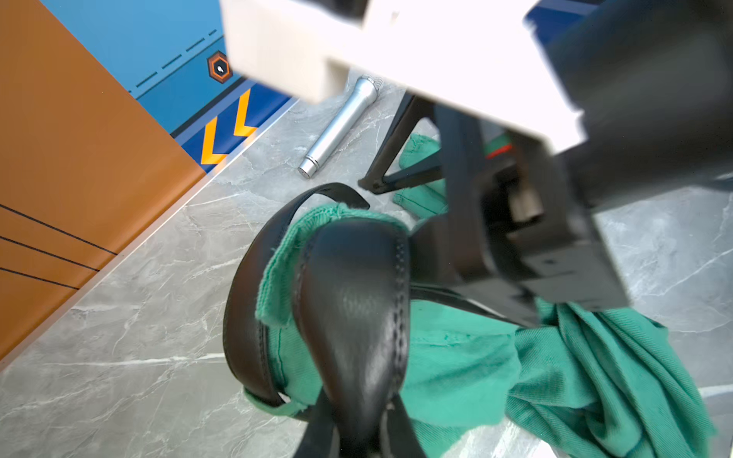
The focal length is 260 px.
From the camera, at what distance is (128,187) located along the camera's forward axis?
1.368 feet

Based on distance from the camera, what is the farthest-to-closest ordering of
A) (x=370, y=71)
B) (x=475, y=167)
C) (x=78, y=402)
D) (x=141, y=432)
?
(x=78, y=402), (x=141, y=432), (x=475, y=167), (x=370, y=71)

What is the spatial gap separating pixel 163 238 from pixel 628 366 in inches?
23.61

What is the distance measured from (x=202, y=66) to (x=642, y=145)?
0.541 m

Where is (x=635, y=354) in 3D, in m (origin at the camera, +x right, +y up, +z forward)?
(0.227, -0.099, 0.227)

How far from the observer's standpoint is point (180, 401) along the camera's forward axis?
1.047 feet

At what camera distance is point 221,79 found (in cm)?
44.9

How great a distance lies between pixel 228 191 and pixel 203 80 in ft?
0.583

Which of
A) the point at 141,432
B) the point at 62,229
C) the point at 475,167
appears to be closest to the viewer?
the point at 475,167

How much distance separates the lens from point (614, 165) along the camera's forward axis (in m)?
0.073

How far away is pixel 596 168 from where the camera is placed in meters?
0.075

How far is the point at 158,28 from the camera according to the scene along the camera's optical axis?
35.3 cm

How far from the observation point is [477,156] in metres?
0.080

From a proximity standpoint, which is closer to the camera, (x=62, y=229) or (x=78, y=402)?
(x=78, y=402)

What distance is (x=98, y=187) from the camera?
1.267 feet

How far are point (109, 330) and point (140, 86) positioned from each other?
13.26 inches

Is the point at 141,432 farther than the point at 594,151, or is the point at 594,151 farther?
the point at 141,432

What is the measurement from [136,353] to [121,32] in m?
0.403

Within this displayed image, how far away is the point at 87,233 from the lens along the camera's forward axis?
0.403m

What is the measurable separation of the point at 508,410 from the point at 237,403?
0.301 m

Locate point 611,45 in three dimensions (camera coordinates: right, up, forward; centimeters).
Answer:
(6.4, 4.5, 6.9)

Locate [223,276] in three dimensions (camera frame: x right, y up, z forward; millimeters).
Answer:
(-216, -67, 386)

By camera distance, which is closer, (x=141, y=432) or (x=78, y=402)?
(x=141, y=432)
